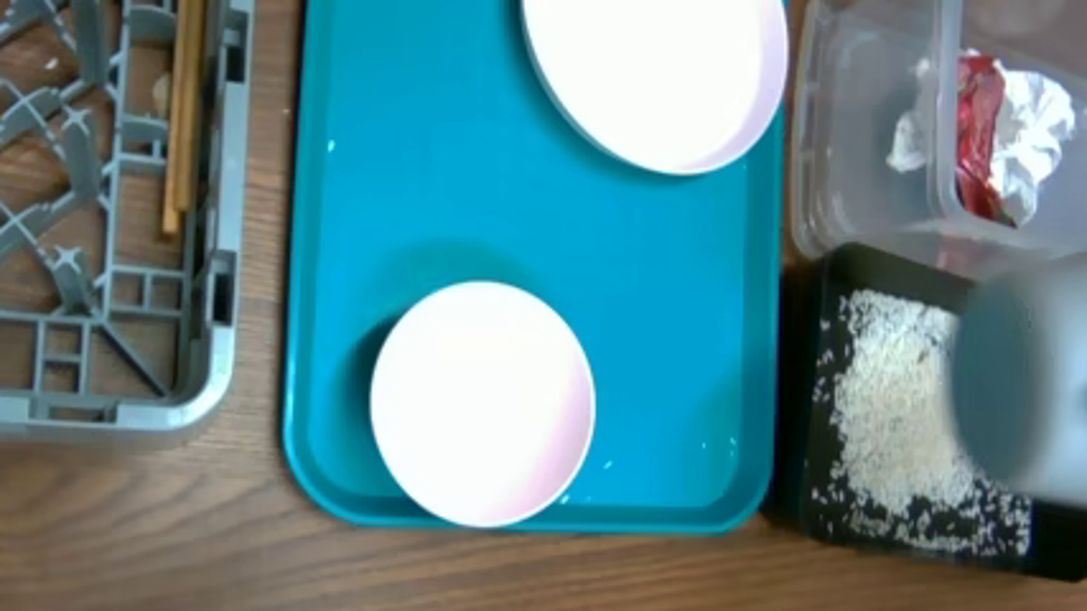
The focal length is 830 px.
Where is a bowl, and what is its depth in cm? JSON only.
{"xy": [479, 383], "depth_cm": 43.4}
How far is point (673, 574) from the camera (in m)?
0.502
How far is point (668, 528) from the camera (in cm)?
48.6
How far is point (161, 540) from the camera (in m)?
0.401
